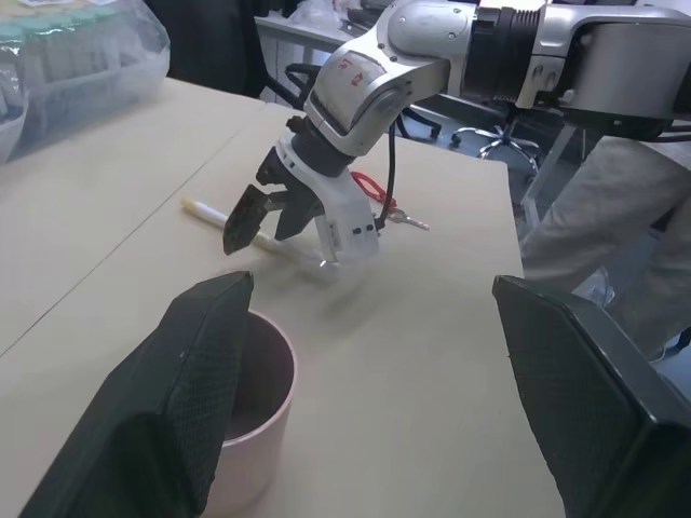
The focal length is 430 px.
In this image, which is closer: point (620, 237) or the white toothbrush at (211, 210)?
The white toothbrush at (211, 210) is nearer the lens.
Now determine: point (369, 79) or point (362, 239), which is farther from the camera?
Point (362, 239) sits farther back.
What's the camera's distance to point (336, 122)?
32cm.
